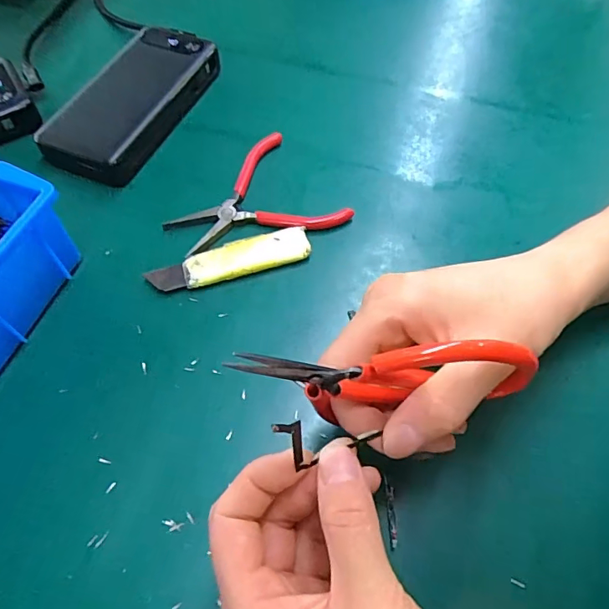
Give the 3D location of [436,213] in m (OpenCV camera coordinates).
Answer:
(0.093, -0.064, 0.342)

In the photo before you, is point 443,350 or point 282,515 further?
point 282,515

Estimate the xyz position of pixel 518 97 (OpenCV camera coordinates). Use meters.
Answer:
(0.179, -0.174, 0.405)

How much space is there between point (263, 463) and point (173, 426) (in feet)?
0.321

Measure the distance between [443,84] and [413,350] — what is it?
33.0 cm

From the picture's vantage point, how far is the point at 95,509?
0.244 meters

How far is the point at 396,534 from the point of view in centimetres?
23.5

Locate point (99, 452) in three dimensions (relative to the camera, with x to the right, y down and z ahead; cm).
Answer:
(-11.0, 7.9, 25.8)

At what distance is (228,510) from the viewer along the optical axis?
181 mm

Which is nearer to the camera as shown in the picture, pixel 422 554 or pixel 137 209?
pixel 422 554

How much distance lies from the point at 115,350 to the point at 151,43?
271 millimetres

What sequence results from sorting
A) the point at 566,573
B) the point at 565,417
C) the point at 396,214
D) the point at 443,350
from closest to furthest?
1. the point at 443,350
2. the point at 566,573
3. the point at 565,417
4. the point at 396,214

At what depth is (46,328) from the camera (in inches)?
11.60

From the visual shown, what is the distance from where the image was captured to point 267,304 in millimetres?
304

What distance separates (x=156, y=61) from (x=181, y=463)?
32.1 cm

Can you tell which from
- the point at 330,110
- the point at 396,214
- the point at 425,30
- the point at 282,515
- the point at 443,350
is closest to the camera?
the point at 443,350

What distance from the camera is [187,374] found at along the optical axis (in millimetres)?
281

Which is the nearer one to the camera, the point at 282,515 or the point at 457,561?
the point at 282,515

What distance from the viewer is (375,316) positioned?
197mm

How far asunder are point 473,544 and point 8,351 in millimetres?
272

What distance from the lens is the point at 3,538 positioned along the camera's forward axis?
23.9 centimetres

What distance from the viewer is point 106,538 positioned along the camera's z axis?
0.238 meters

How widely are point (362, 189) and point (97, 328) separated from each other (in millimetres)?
205
